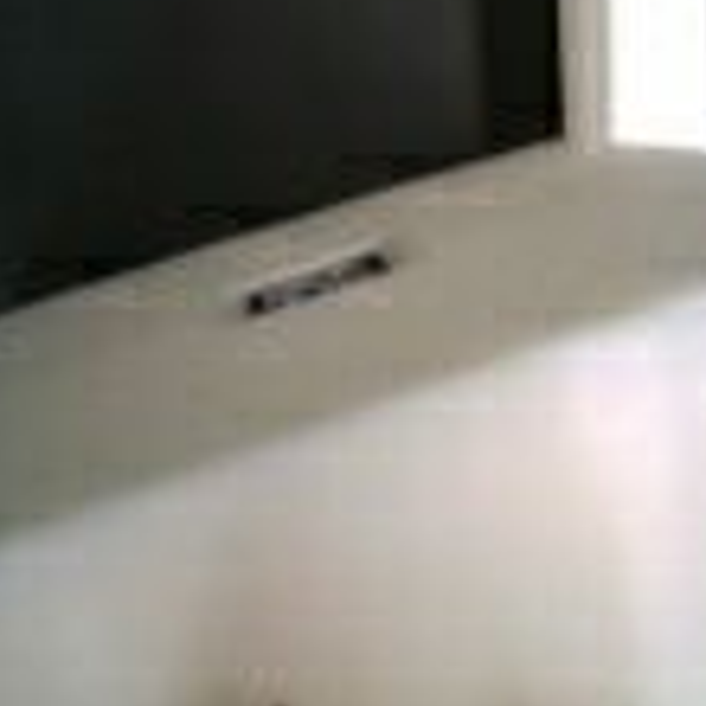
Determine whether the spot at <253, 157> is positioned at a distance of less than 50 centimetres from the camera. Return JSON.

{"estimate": true}

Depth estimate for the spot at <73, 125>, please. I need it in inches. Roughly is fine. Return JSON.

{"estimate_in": 8}

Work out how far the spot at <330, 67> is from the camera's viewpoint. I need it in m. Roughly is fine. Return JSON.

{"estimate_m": 0.21}

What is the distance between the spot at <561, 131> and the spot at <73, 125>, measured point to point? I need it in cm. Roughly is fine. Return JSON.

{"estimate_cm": 10}

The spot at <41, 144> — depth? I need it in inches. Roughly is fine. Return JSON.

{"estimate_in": 8}

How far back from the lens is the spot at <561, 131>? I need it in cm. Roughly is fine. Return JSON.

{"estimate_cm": 22}

